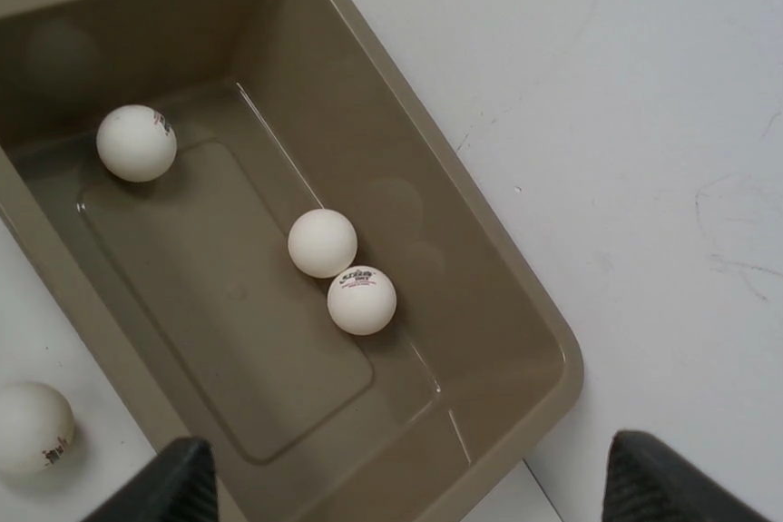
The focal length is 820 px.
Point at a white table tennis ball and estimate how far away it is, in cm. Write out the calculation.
Location: (136, 142)
Edge pixels: (96, 143), (176, 143)
Size in pixels = 176 − 96 = 80 px
Actual size ≈ 4.0 cm
Distance from the camera = focal length × actual size ÷ size in pixels = 820 × 4.0 ÷ 80 = 41.0 cm
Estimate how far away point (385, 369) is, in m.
0.494
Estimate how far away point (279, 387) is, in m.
0.454
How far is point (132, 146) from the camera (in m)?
0.426
